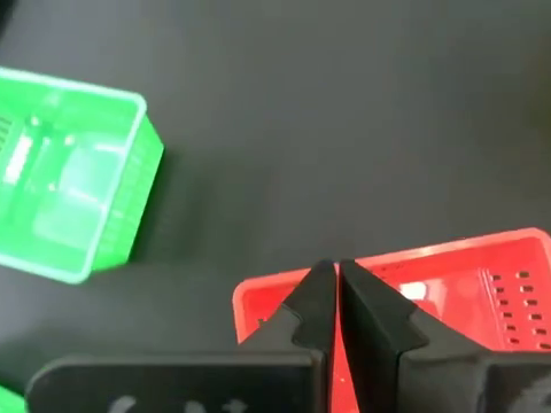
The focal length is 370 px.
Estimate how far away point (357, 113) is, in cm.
26.8
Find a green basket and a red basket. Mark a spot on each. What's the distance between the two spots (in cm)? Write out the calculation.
Green basket: pixel (48, 148), depth ≈ 28.9 cm
Red basket: pixel (484, 281), depth ≈ 21.8 cm
Difference across the image ≈ 32.0 cm
Depth difference = 28.9 - 21.8 = 7.1 cm
Straight-line distance = sqrt(difference across the image^2 + depth difference^2) = sqrt(32.0^2 + 7.1^2) = 32.8 cm
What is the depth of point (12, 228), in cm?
27.9
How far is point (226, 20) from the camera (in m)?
0.294
